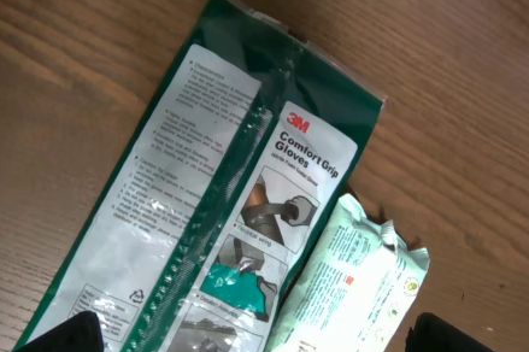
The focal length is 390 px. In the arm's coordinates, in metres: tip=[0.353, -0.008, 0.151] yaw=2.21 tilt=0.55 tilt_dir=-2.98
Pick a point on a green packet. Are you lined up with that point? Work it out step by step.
Green packet: at (205, 223)
Spot straight below the gripper: (184, 256)
Offset right in the picture: about 0.012 m
Offset up in the picture: about 0.020 m
Picture right, in the arm's axes = (cos(yaw), sin(yaw)) = (cos(2.21), sin(2.21)) = (-0.597, 0.803)
Picture up, in the arm's axes = (-sin(yaw), cos(yaw)) = (-0.803, -0.597)
Move = offset right * picture right + offset up * picture up = 0.012 * (-0.597, 0.803) + 0.020 * (-0.803, -0.597) = (-0.023, -0.002) m
Target = tip + move = (0.353, -0.008) + (-0.023, -0.002) = (0.330, -0.010) m
Distance to move = sqrt((-0.023)^2 + (-0.002)^2) = 0.023 m
Lined up (within 0.02 m)? 0.023 >= 0.02, so no
